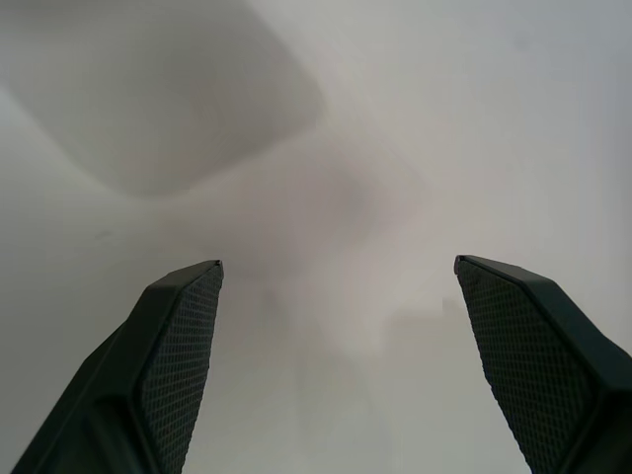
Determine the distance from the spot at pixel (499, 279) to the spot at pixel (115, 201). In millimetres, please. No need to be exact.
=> 113
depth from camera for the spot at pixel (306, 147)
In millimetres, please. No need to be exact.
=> 152
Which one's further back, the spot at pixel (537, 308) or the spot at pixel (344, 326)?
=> spot at pixel (344, 326)
